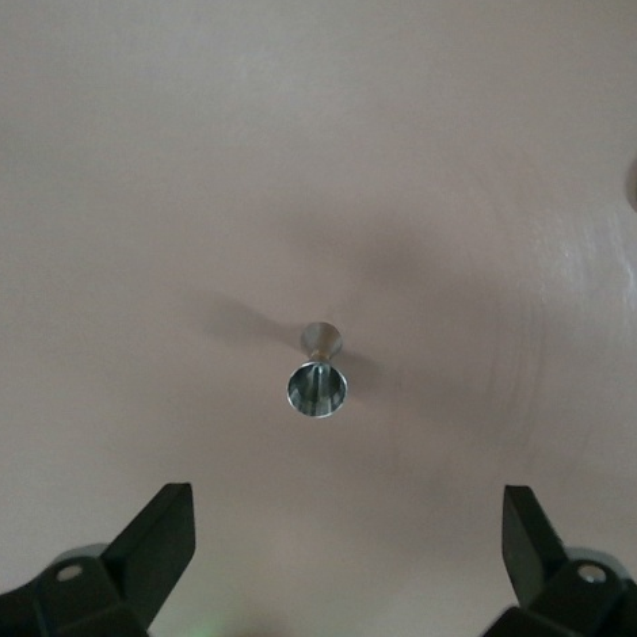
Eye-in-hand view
Q1. is the measuring cup at (x=316, y=380) more right than the gripper fingers
Return a boolean.
A1. false

Q2. What's the z-distance of the measuring cup at (x=316, y=380) from the camera? In cm, please. Number only.
A2. 42.5

